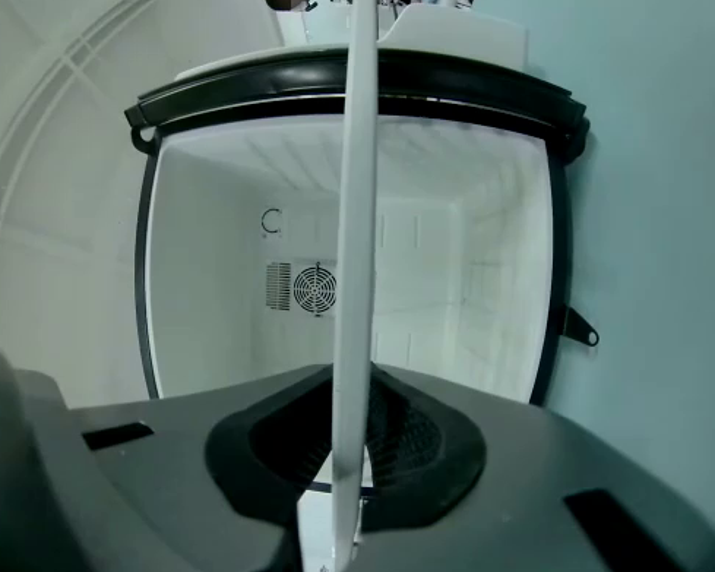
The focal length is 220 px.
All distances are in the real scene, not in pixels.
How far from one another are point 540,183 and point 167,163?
0.40 m

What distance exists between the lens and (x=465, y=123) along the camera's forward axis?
15.3 centimetres

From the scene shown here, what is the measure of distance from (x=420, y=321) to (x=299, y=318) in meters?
0.21

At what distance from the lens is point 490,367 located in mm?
257

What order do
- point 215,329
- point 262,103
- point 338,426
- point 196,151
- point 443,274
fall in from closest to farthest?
point 338,426 < point 262,103 < point 196,151 < point 215,329 < point 443,274

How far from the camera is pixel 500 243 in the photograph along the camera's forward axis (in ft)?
0.79

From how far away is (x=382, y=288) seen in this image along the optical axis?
380mm

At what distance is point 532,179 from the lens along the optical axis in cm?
16.8

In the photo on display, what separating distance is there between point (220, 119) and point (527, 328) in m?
0.37

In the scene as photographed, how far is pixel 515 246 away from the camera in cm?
21.2

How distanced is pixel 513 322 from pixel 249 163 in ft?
1.19

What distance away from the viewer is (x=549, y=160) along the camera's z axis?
153mm

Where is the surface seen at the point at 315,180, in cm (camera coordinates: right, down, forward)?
(-6.3, -15.4, 29.8)

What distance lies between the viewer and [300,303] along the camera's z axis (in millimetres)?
388

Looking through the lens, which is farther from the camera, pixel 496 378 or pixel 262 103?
pixel 496 378

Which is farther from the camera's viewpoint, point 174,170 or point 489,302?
point 489,302

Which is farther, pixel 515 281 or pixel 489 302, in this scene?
pixel 489 302

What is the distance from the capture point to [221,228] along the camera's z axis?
292mm

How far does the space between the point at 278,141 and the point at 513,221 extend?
26.7cm

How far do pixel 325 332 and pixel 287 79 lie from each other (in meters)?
0.36

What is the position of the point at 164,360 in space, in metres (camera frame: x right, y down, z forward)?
(-0.226, 0.096, 0.210)

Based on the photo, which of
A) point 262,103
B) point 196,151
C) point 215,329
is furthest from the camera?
point 215,329

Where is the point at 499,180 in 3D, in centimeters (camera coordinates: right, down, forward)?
(17.3, -12.2, 22.0)
